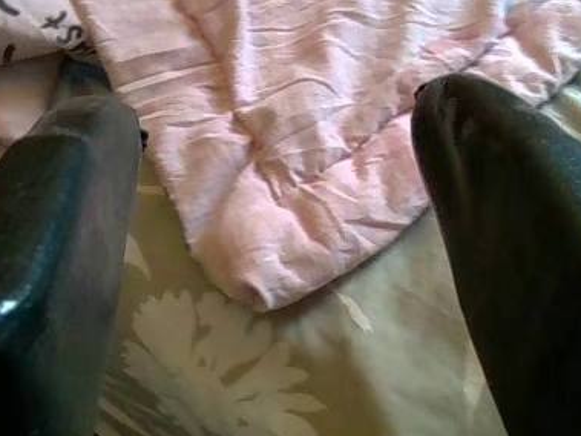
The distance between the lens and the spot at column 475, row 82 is 8.8 cm.
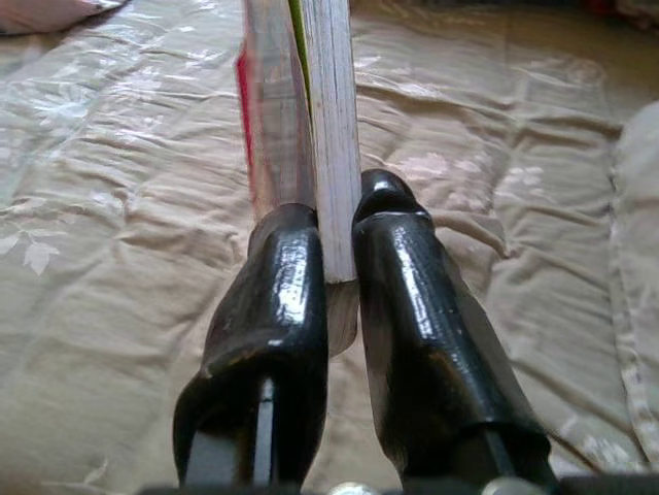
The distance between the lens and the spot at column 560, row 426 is 26.6 cm.
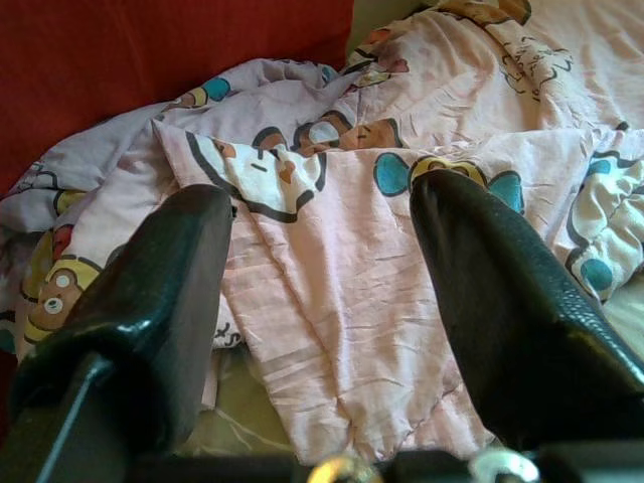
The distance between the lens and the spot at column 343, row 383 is 23.7 cm.
